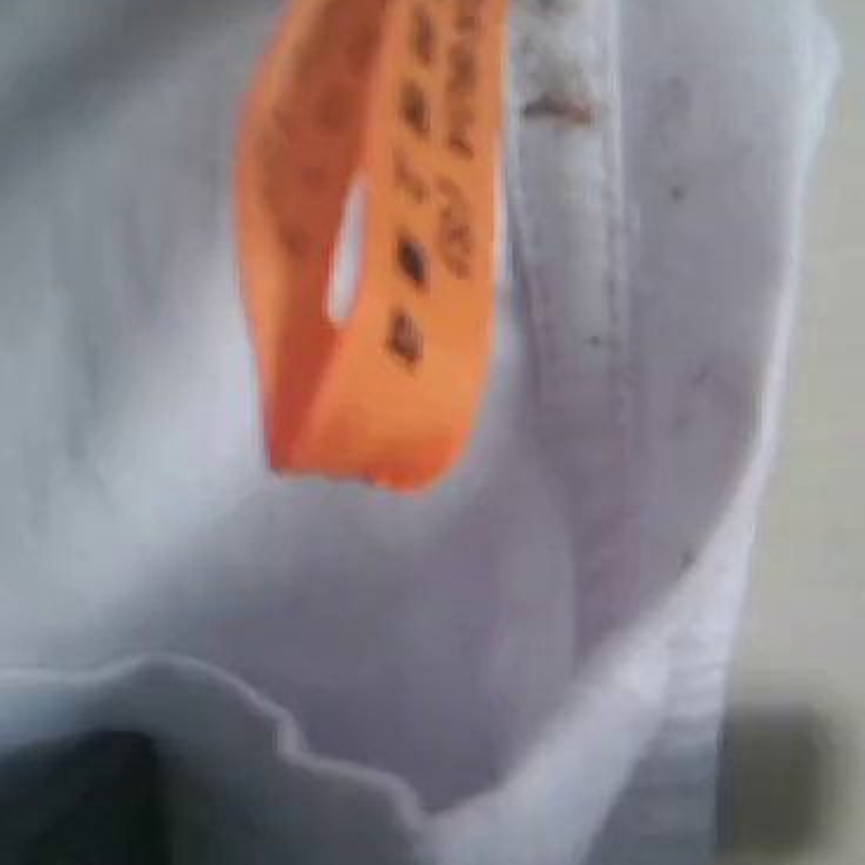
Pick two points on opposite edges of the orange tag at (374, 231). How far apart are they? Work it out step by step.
Real size ≈ 1.7 cm
Endpoints: (236, 228), (492, 235)
Size in the image = √((492 - 236)² + (235 - 228)²) = 256 px
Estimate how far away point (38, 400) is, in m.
0.107
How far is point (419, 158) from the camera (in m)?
0.073
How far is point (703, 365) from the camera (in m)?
0.108
